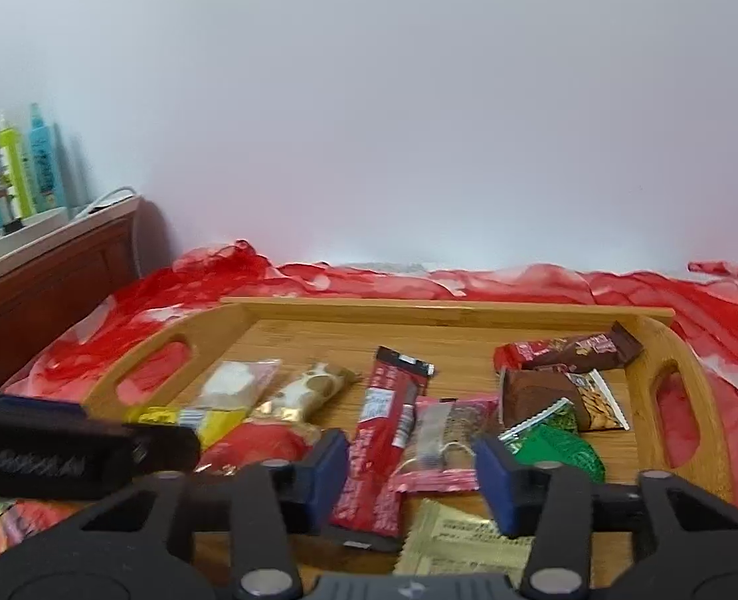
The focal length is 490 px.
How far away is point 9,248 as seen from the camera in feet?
1.622

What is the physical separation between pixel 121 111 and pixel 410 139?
46.8 cm

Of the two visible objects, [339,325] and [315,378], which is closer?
[315,378]

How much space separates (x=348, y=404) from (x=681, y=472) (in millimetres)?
192

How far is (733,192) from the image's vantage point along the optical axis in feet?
1.474

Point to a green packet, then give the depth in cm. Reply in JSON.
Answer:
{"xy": [559, 444], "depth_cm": 20.1}

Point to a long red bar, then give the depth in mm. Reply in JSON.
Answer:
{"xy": [379, 448], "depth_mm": 232}

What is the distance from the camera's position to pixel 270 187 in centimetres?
64.5

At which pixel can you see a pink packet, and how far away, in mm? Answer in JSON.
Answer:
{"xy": [453, 441], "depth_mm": 219}

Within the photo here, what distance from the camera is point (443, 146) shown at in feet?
1.813

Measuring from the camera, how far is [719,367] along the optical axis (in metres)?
0.269

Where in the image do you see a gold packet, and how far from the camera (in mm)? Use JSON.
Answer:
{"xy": [458, 538], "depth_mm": 178}

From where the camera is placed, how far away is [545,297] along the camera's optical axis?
422 millimetres

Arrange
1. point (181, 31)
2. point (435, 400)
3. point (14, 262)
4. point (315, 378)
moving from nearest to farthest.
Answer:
point (435, 400)
point (315, 378)
point (14, 262)
point (181, 31)

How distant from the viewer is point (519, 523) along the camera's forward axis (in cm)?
9.0

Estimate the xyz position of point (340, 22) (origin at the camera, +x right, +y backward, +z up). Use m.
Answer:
(-0.040, -0.527, 0.331)

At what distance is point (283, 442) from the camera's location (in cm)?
21.3

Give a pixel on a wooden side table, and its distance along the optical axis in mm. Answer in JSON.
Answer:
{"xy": [21, 302], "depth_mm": 488}

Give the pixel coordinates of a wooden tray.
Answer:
(672, 329)

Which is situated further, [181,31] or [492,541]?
[181,31]

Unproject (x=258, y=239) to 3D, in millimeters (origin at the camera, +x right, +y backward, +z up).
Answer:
(-157, -684, 85)

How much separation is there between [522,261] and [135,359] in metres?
0.441

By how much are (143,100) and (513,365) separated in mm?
658
